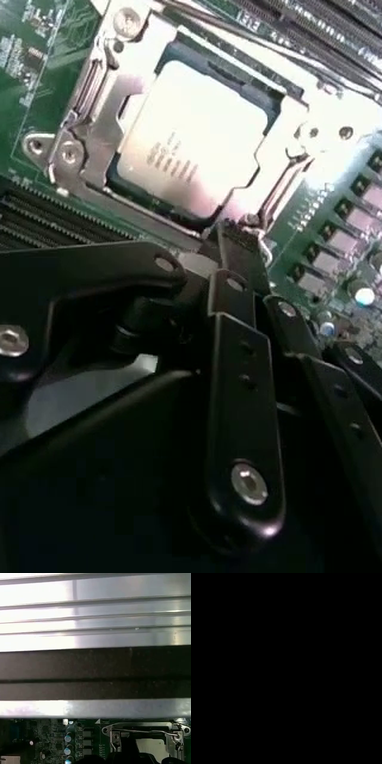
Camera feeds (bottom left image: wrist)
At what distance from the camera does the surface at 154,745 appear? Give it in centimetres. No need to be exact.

Its depth is about 18 centimetres.

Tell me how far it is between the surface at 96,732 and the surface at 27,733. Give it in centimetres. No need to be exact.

roughly 9 centimetres

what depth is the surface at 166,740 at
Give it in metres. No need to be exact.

Estimated at 0.18 metres.

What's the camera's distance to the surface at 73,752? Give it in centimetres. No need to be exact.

Depth: 19 centimetres.

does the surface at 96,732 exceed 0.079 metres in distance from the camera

Yes

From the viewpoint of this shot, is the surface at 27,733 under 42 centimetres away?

Yes

